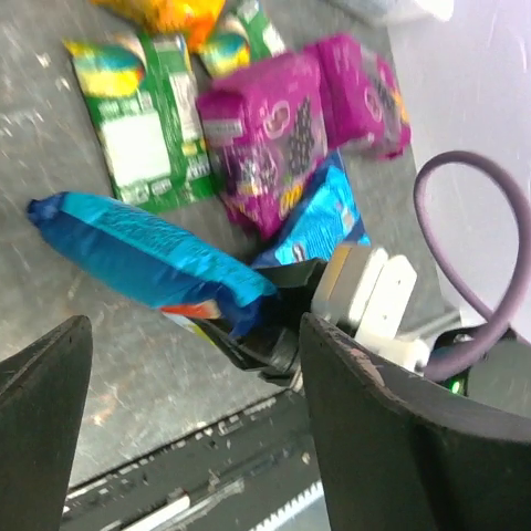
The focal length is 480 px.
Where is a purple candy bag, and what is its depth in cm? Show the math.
Pixel: (259, 107)
Edge pixels: (252, 64), (289, 212)
Apparent size = √((289 − 252)² + (212 − 64)²) = 153 px
Real size ≈ 15.1 cm
Depth = focal length × real size ÷ apparent size = 480 × 15.1 ÷ 153 = 47.4 cm
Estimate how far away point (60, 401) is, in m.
0.114
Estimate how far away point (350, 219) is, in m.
0.547
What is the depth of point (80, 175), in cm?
41.2
